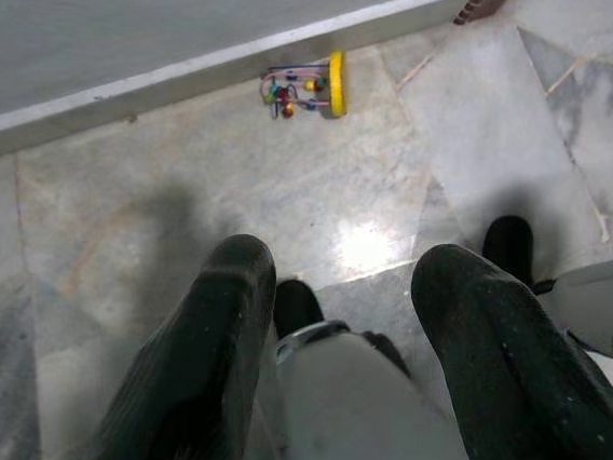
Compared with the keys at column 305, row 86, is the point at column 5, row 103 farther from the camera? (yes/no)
no

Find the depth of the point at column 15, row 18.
Estimated at 37.7 cm.

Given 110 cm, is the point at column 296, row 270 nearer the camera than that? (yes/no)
yes

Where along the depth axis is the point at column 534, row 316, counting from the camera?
Around 6.7 cm.

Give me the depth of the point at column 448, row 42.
The camera is 64.4 cm from the point at column 448, row 42.

